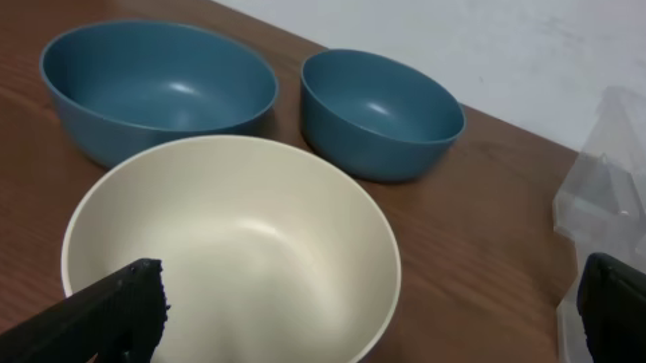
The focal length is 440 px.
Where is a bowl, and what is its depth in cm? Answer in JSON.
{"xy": [156, 83], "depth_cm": 41.0}
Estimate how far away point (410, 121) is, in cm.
49.1
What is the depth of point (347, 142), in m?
0.369
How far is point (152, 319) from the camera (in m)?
0.091
